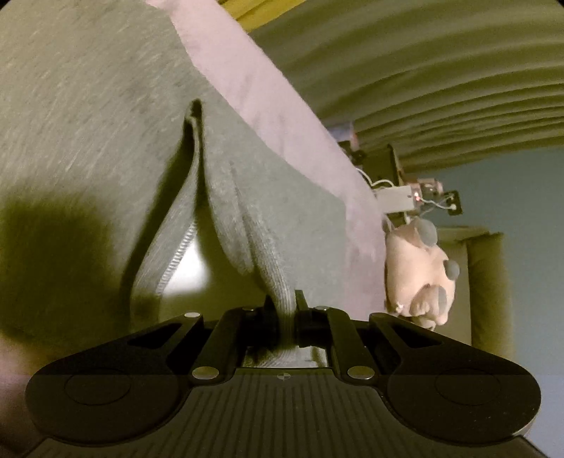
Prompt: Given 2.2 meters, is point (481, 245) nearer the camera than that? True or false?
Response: true

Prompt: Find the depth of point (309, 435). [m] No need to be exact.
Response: 0.04 meters

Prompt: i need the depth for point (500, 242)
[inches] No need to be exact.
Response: 43 inches

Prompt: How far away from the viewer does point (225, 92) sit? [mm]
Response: 267 millimeters

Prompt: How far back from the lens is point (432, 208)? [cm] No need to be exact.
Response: 160 centimeters

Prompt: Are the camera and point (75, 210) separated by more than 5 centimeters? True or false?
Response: true

